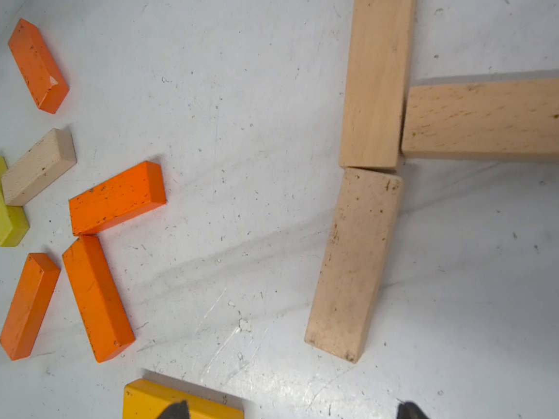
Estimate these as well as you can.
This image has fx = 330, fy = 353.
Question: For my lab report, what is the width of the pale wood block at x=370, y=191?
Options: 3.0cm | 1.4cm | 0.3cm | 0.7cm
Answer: 3.0cm

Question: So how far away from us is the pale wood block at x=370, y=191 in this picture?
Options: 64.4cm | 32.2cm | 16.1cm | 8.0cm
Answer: 16.1cm

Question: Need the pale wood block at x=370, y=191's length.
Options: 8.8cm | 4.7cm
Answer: 8.8cm

